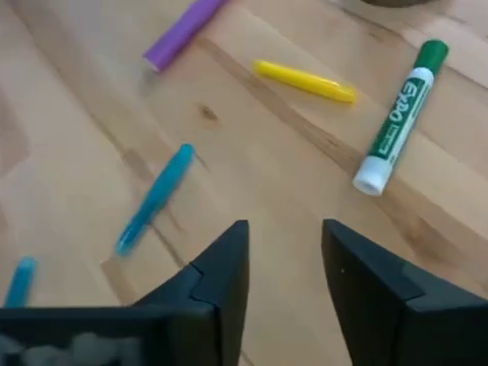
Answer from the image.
Q1. How far apart sideways are the gripper tips and the purple marker seen at (x=159, y=55), and in what direction (cm)?
A1. left by 9.5

Q2. How much does the wrist need to advance for the fingertips to be even with the green marker seen at (x=374, y=173) (cm)?
A2. 9.0

Q3. I need to know whether the blue marker seen at (x=168, y=179) is less than 30 centimeters from the hand's fingertips.
A3. yep

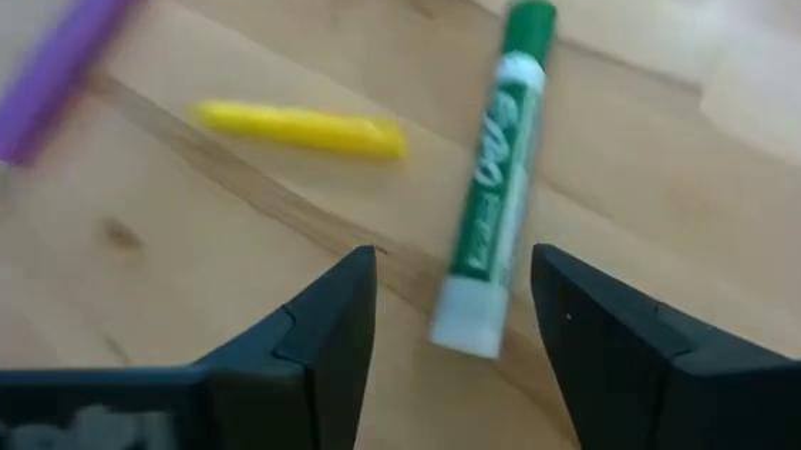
Q4. How far apart sideways are the gripper tips and the purple marker seen at (x=4, y=138), and in what direction (cm)?
A4. left by 17.5

Q5. How much does the wrist need to advance for the fingertips to be even with the yellow marker seen at (x=343, y=134) (cm)?
A5. 6.0

Q6. I need to know whether the teal marker seen at (x=470, y=316) is less than 4 centimeters from the hand's fingertips.
A6. yep

